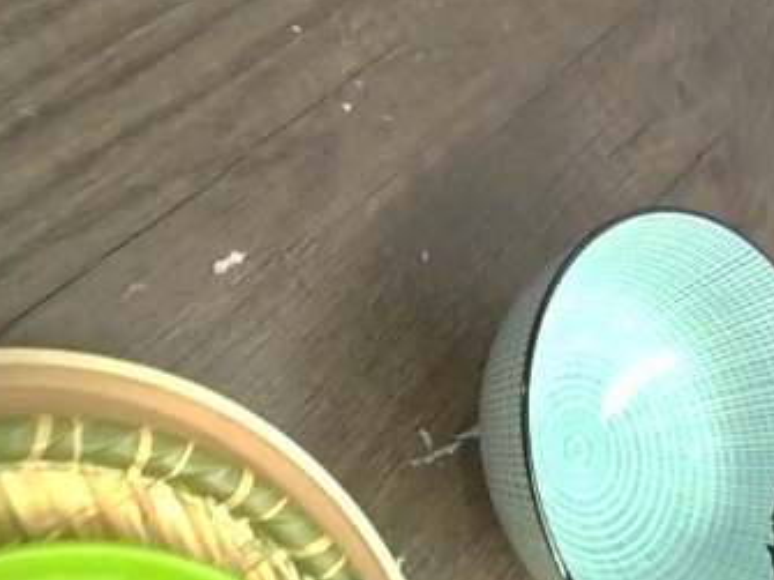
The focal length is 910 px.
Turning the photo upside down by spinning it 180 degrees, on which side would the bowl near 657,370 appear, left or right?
Left.
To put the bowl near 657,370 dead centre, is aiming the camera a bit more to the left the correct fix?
No.
